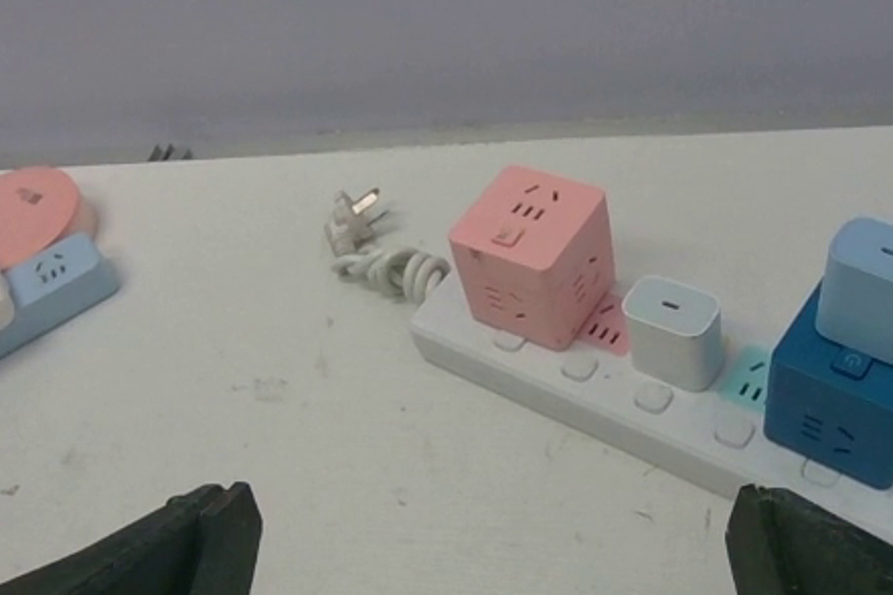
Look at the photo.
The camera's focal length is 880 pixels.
Comparing the pale blue charger at (889, 286) with the pink cube at (529, 251), the longer one in reality is the pink cube.
Sliding the dark blue cube at (861, 397) over to the pink cube at (529, 251) would move it in the image in this vertical direction: up.
from the camera's view, the pink cube at (529, 251) is, relative to the dark blue cube at (861, 397), on the left.
Sliding the pale blue charger at (889, 286) over to the dark blue cube at (861, 397) would move it in the image in this vertical direction: down.
